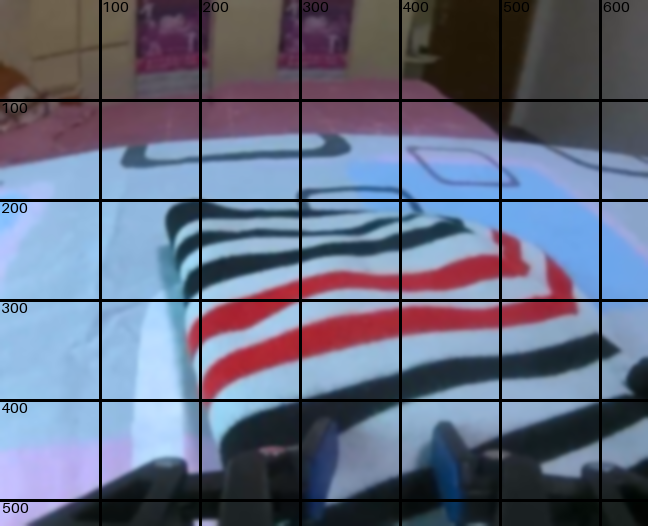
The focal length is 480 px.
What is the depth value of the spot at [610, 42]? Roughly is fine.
~8 ft.

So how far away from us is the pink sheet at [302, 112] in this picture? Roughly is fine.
~5 ft.

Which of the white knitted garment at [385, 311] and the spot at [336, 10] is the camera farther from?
The spot at [336, 10].

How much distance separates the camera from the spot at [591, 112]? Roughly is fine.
~9 ft.

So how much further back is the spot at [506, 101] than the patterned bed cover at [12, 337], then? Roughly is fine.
~10 ft.

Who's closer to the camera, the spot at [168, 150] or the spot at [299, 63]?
The spot at [168, 150].

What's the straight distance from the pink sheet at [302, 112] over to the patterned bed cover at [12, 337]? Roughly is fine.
~5 ft.

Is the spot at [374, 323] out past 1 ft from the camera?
No.

